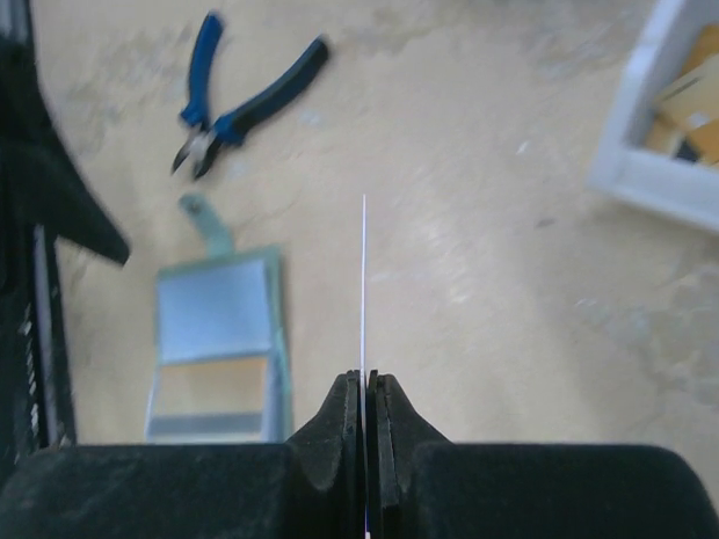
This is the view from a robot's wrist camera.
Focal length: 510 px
Along the camera's viewing axis, the surface at [289, 402] is 0.331 meters out.
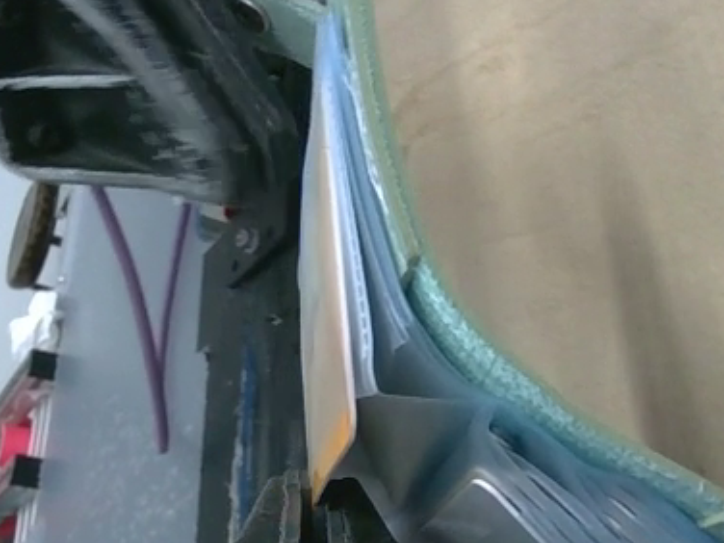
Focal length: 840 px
Along the camera's viewing axis, the surface at [33, 56] is 0.190 meters out.
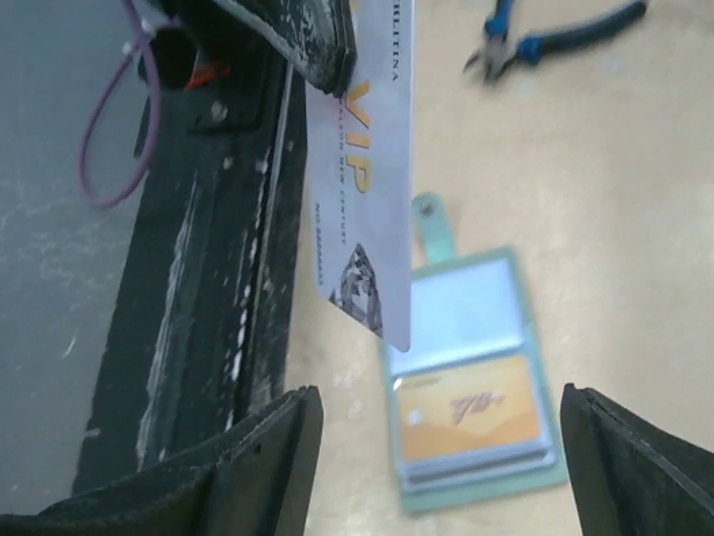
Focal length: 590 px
Along the camera's viewing axis, the surface at [283, 6] is 0.151 meters out.
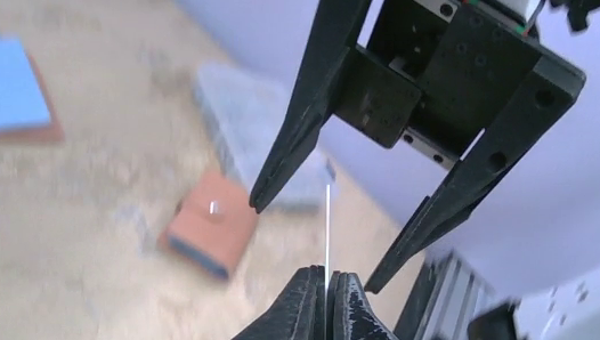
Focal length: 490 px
Along the camera's viewing axis, the surface at [34, 260] is 0.388 meters out.
